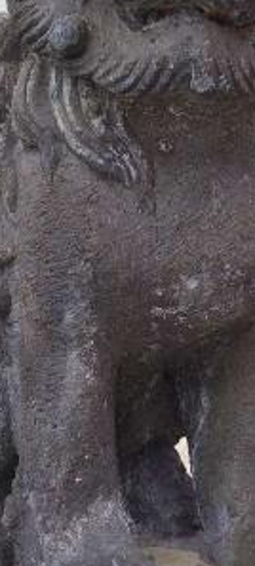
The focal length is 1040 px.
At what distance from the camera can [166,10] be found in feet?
3.43

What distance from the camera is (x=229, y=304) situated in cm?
122

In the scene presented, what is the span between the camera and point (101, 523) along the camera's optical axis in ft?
4.15

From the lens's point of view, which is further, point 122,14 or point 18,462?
point 18,462

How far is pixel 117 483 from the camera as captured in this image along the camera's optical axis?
1.30m

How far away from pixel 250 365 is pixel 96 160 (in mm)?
349

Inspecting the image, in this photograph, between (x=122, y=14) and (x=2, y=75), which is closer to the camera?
(x=122, y=14)

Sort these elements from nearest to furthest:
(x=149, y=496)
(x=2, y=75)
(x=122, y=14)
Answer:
(x=122, y=14), (x=2, y=75), (x=149, y=496)

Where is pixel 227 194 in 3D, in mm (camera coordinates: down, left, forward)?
(-100, -113, 1174)

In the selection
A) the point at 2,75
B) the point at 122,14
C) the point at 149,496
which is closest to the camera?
the point at 122,14

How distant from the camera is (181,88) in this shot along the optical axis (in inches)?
41.9

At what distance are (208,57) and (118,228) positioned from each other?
228mm

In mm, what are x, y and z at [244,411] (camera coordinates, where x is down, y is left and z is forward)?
(161, -147, 1328)

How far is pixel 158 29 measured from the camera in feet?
3.47

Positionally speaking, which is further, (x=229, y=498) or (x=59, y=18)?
(x=229, y=498)

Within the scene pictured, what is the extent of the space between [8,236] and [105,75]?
28cm

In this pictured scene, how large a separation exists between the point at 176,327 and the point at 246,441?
0.20 metres

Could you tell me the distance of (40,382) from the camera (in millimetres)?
1253

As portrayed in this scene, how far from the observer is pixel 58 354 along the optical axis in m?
1.23

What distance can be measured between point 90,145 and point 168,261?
0.52ft

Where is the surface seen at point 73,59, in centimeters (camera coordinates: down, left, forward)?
(-24, 6, 111)

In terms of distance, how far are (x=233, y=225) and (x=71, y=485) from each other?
36 cm

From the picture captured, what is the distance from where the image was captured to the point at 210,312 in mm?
1218
